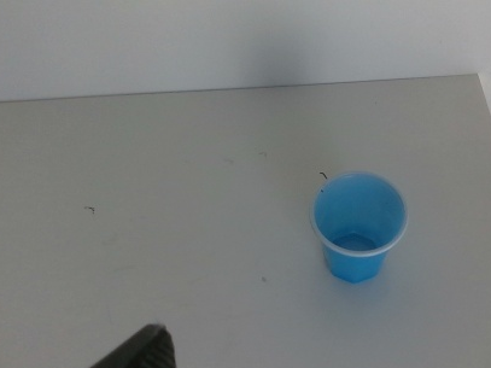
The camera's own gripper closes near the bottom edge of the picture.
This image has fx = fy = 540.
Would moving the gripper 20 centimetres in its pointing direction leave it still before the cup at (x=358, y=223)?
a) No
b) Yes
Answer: b)
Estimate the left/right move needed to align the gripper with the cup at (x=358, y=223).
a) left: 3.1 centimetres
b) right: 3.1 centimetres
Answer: b)
